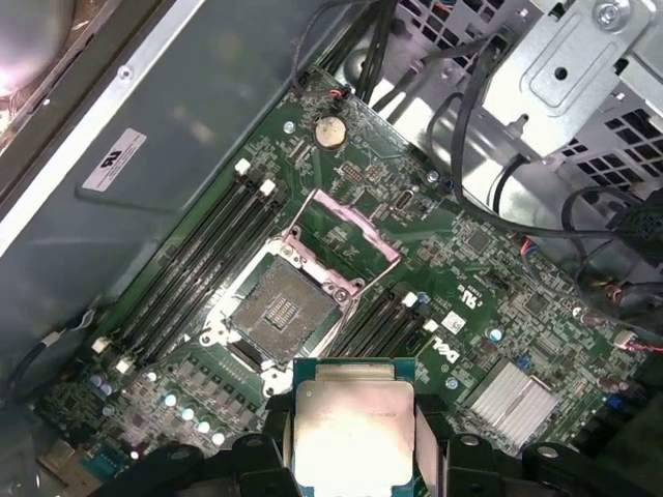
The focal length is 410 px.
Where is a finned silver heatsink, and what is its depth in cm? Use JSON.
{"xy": [510, 399], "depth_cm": 27.1}
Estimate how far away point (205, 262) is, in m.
0.28
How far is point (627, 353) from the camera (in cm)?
28.1
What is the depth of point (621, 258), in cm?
28.6
